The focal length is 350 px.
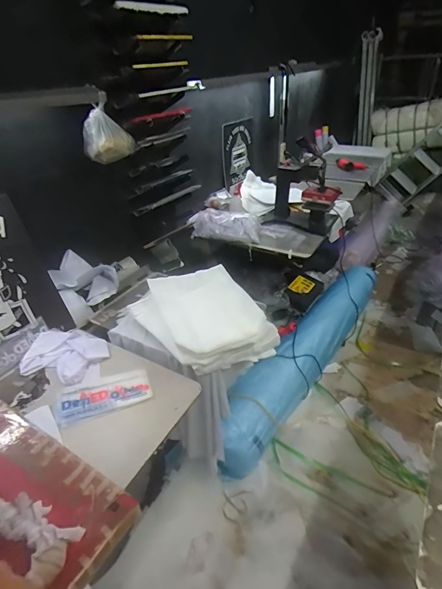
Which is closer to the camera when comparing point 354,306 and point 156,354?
point 156,354

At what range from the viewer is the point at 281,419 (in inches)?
65.93

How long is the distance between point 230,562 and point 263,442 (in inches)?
17.98

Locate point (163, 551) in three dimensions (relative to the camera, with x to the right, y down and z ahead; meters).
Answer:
(-0.224, 0.999, 1.371)

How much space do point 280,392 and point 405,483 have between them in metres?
0.627

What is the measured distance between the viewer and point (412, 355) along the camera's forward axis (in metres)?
2.103

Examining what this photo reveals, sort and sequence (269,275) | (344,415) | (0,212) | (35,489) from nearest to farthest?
(35,489)
(0,212)
(344,415)
(269,275)

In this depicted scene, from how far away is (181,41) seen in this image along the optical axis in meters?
1.321

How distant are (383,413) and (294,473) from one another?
632 mm

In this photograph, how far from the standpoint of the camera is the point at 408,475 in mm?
1501

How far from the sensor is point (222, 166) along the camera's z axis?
211.0 centimetres

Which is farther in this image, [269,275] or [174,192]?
[269,275]

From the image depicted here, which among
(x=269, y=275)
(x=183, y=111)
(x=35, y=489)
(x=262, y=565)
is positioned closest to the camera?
(x=35, y=489)

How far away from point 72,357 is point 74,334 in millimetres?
90

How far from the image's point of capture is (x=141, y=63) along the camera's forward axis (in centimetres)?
128.8

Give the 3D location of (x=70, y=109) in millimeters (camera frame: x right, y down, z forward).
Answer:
(-462, -569, 1083)

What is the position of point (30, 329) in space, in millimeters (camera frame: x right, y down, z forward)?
(-620, 114, 1147)

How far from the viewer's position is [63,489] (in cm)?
63.0

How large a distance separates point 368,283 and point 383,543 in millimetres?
1498

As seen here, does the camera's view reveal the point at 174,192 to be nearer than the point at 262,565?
No

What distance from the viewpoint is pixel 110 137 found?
1200 mm

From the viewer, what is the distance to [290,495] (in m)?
1.527

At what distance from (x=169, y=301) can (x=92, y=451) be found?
0.563m
